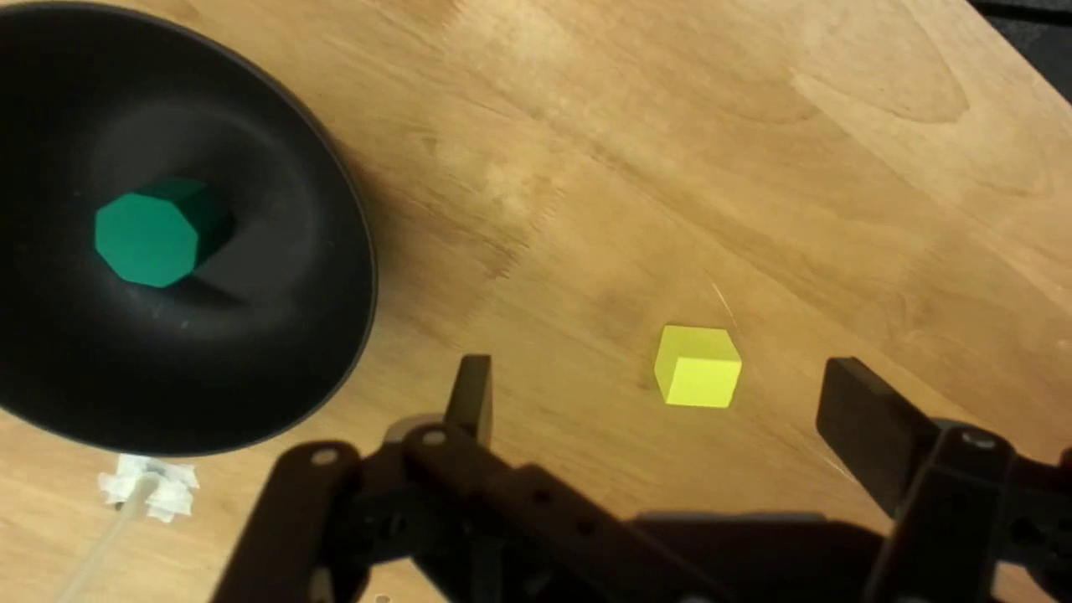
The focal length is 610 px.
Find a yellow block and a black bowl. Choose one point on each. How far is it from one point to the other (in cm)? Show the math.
Yellow block: at (698, 369), depth ≈ 30.8 cm
Black bowl: at (280, 364), depth ≈ 28.4 cm
Gap across the image ≈ 19.9 cm
Depth gap = 30.8 - 28.4 = 2.4 cm
Total distance = √(gap across the image² + depth gap²) = √(19.9² + 2.4²) = 20.0 cm
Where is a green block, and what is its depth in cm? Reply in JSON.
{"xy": [152, 234], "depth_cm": 24.2}
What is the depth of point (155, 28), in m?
0.191
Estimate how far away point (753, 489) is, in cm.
38.2
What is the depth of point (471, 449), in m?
0.111
